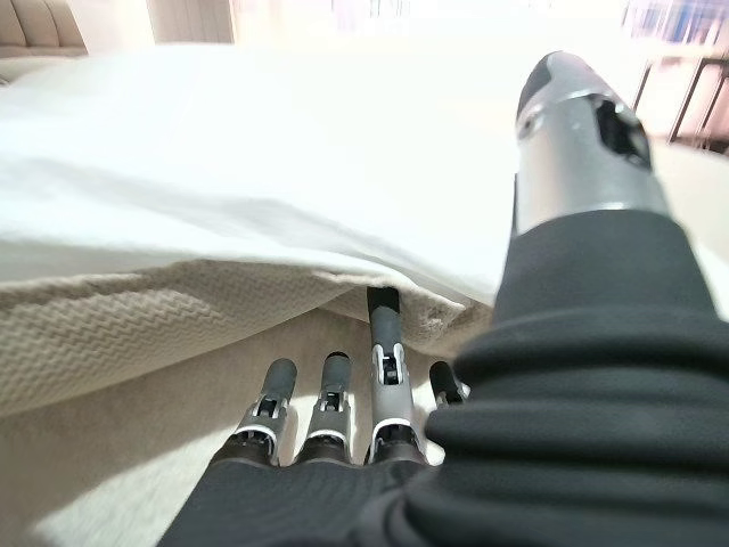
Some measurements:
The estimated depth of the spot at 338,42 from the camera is 2.235 meters.
